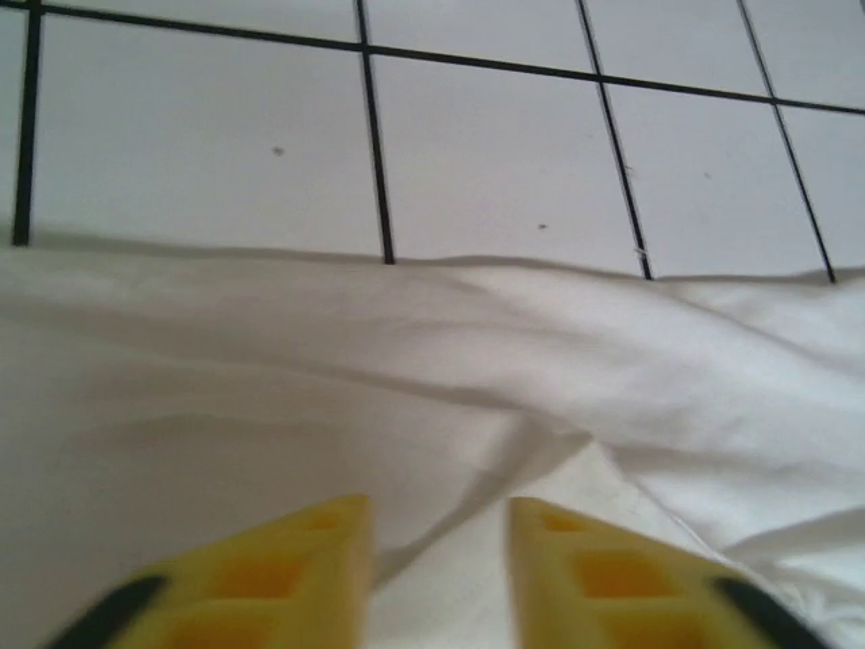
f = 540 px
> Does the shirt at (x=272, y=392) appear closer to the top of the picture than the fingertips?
yes
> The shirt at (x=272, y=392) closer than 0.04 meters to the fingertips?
no
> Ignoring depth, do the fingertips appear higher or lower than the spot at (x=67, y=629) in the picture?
higher
